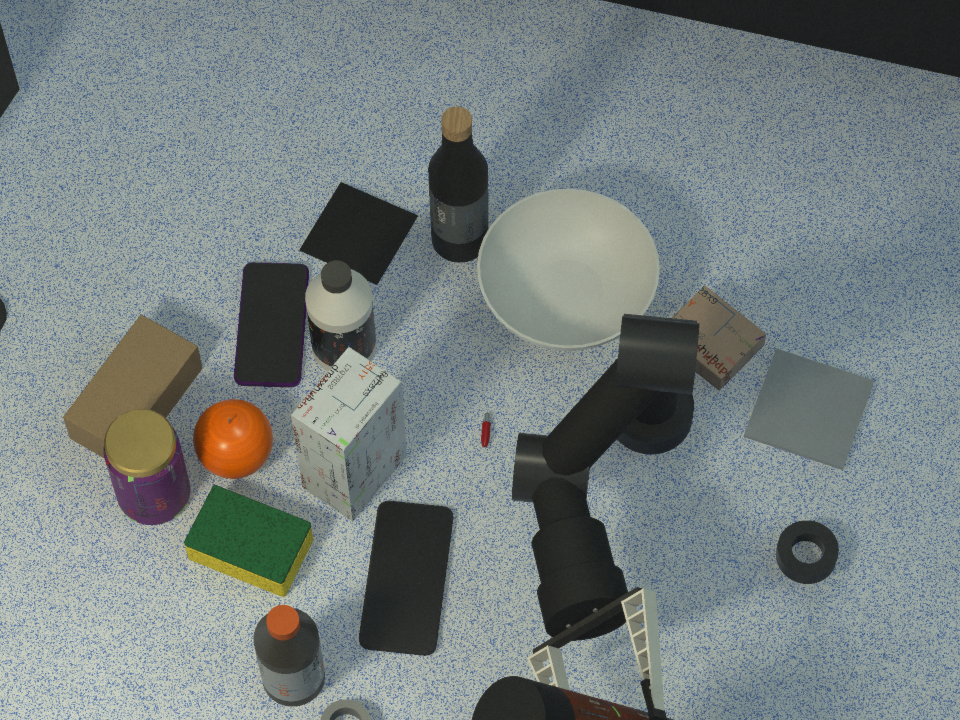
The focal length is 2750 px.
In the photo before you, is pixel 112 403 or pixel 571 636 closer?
pixel 571 636

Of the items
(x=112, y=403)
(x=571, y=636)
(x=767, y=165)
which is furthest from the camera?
(x=767, y=165)

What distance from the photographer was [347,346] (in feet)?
9.000

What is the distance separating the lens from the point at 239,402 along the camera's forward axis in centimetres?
271.3

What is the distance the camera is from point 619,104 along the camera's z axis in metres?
2.944

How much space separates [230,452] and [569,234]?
0.437 meters

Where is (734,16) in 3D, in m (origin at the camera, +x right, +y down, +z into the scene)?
(0.275, -0.371, 2.966)

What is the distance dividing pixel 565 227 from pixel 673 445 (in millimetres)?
269

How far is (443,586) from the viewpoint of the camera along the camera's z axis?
268.3 centimetres

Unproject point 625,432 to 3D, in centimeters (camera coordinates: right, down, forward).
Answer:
(14.5, 7.2, 273.0)

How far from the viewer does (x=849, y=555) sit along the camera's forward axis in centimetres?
270.2

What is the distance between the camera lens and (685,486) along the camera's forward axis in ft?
8.982

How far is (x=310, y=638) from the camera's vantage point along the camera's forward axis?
8.352 ft

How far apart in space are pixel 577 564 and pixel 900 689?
355 millimetres

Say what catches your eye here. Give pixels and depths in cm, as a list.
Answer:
- box (134,381): 273.8 cm

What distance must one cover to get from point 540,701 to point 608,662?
0.310 m

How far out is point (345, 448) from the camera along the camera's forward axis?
8.451 ft

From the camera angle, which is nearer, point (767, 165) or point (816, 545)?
point (816, 545)
